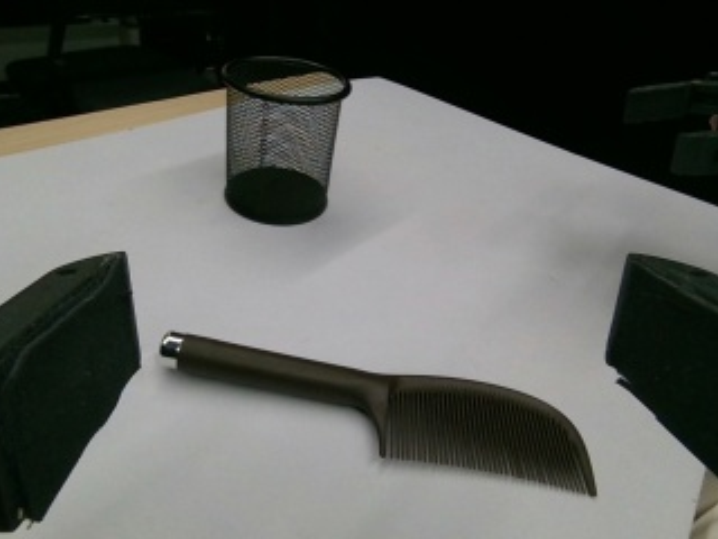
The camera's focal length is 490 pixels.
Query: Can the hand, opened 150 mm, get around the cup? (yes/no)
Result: yes
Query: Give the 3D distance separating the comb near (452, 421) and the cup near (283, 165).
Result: around 202 mm
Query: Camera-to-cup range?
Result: around 340 mm
